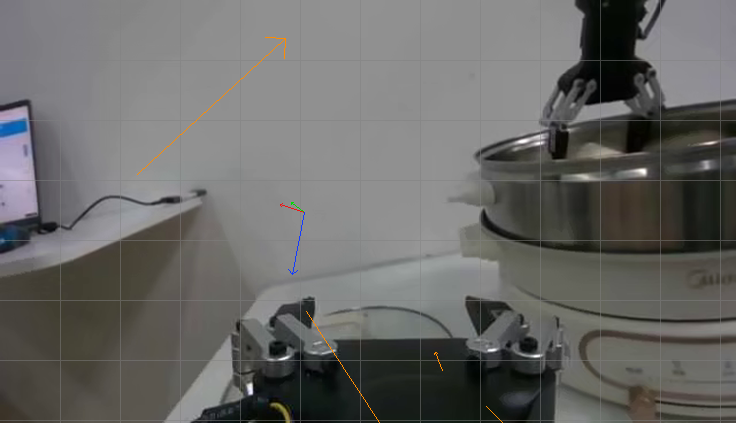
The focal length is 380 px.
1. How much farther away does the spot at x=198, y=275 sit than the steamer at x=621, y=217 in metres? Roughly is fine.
By about 0.54 m.
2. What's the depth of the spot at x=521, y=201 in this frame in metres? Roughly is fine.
0.32 m, roughly.
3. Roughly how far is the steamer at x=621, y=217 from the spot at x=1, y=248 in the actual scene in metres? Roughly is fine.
~0.73 m
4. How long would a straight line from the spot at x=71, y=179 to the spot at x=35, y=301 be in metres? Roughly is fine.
Roughly 0.32 m in a straight line.
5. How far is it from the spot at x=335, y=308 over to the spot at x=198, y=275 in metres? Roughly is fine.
About 0.36 m, straight-line.
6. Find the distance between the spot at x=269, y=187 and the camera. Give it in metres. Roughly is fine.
0.74 m.
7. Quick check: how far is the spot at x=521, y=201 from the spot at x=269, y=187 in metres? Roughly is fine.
0.53 m or so.
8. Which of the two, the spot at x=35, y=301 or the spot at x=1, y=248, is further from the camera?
The spot at x=35, y=301, it's more distant.
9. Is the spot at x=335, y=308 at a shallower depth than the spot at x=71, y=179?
yes
